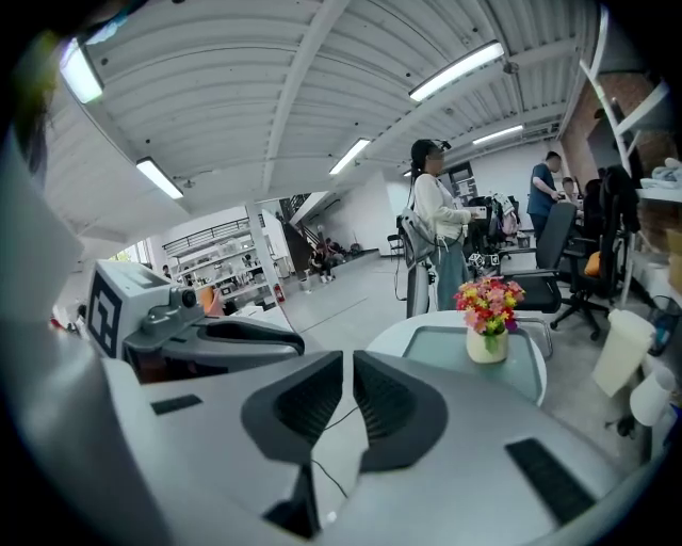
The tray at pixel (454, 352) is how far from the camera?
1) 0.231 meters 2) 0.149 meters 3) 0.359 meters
3)
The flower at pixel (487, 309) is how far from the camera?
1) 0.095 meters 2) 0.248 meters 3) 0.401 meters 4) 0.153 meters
2)
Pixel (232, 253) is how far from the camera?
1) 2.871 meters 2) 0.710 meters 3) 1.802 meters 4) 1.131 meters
1)
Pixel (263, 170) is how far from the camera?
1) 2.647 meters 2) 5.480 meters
1)
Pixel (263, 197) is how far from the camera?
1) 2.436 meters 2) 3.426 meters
2)
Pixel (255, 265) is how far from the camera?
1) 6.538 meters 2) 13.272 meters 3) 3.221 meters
3)
